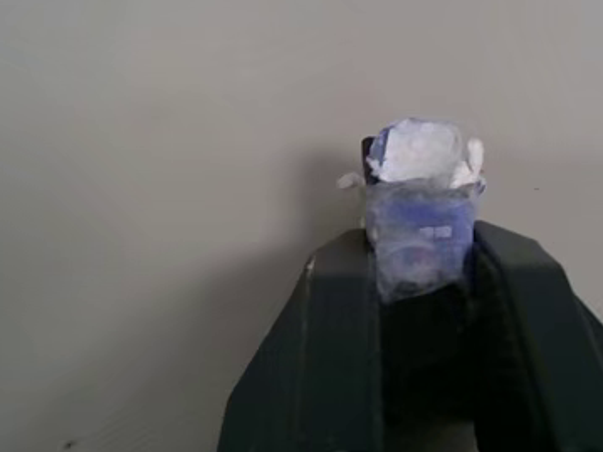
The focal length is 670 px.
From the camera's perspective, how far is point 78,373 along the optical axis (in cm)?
9.9

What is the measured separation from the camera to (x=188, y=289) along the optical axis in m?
0.108

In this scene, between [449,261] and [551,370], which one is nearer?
[551,370]

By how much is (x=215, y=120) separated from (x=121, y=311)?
0.043m

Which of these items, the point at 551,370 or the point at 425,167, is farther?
the point at 425,167

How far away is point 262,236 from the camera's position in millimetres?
115

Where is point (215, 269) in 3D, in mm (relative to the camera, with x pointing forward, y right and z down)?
(111, -14, 7)

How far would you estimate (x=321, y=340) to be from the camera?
68 millimetres

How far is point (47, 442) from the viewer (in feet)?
0.308

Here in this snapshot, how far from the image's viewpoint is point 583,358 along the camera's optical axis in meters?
0.064

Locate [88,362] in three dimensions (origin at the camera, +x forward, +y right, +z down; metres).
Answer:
(0.100, -0.031, 0.020)

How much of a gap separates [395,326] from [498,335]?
0.015 m

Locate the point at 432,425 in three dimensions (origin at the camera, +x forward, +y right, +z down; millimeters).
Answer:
(88, 18, 27)

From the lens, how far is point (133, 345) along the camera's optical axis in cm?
10.2

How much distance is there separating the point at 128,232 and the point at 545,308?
0.072 metres

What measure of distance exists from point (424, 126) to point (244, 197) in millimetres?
41

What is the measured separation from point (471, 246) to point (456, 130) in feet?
0.057

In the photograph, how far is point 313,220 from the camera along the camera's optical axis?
0.383ft

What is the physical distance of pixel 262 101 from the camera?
0.432 ft
